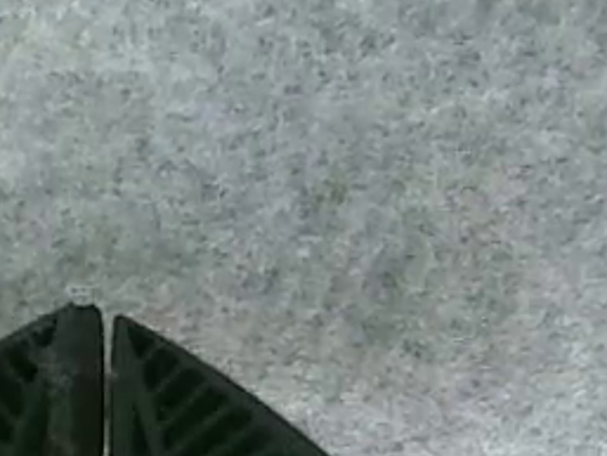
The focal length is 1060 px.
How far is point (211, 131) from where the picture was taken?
0.200 metres

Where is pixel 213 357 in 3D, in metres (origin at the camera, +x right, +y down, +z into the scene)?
(-0.019, 0.028, 0.230)

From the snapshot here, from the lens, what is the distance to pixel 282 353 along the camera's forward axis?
22.9 cm

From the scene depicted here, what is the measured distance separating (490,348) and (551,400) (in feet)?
0.066

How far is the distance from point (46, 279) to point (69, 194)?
0.021 m

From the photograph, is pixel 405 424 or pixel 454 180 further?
pixel 405 424

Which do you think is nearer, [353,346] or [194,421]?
[194,421]

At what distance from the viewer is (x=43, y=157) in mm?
201

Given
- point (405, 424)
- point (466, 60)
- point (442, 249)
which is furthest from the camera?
point (405, 424)

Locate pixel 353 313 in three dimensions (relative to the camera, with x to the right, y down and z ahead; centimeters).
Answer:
(1.0, 1.7, 22.4)

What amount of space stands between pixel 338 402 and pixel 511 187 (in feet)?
0.205

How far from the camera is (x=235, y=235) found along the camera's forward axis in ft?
0.697

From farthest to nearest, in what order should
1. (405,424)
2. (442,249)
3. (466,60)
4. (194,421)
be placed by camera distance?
(405,424), (442,249), (466,60), (194,421)

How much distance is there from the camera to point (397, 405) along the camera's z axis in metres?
0.237

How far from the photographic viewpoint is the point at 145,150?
0.659 feet

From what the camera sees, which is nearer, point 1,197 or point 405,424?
point 1,197

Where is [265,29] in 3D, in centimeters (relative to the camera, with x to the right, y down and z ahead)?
(-0.7, -3.5, 18.9)

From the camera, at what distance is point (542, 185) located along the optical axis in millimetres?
208

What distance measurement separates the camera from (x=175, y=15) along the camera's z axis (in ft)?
0.613

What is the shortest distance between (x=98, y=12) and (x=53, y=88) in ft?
0.058

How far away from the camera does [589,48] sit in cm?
19.3

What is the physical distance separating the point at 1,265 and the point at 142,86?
51mm
